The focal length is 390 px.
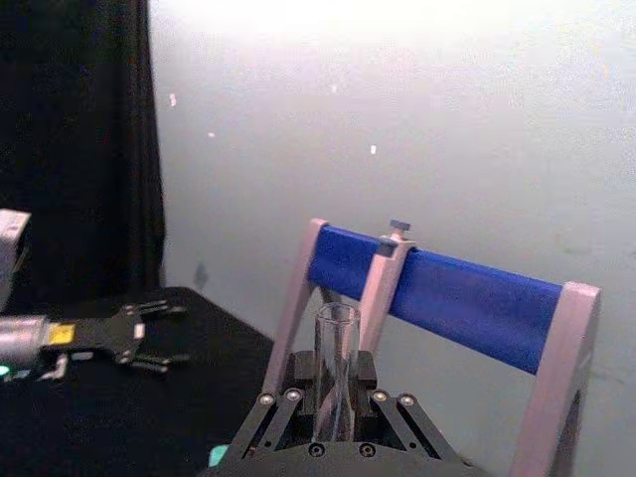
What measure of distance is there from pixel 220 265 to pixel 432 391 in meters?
0.527

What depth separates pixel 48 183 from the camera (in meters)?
0.890

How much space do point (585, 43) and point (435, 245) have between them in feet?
0.796

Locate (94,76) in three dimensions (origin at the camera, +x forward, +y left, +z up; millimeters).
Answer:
(919, 523, 386)

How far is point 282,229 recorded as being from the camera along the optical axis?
68.6 centimetres

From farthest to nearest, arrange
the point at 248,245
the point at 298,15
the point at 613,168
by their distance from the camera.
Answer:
the point at 248,245
the point at 298,15
the point at 613,168

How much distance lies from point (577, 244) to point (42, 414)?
649mm

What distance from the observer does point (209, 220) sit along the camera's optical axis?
34.31 inches

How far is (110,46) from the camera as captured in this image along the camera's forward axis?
932 millimetres

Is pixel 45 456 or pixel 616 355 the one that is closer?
pixel 616 355

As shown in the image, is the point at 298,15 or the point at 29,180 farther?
the point at 29,180

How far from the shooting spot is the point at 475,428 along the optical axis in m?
0.460

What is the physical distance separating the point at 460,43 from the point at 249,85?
40.2 cm

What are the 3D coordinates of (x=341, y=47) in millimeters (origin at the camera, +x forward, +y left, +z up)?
(544, -36, 268)

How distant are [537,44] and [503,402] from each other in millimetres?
375

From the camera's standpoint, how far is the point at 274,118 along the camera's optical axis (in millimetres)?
667

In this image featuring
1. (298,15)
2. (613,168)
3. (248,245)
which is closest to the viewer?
(613,168)

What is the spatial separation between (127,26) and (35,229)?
53.1cm

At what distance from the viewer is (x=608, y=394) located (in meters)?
0.359

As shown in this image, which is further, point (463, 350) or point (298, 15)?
point (298, 15)

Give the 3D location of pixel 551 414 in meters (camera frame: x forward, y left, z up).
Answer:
(0.269, -0.163, -0.122)

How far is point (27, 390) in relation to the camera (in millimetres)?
542

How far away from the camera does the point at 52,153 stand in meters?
0.886
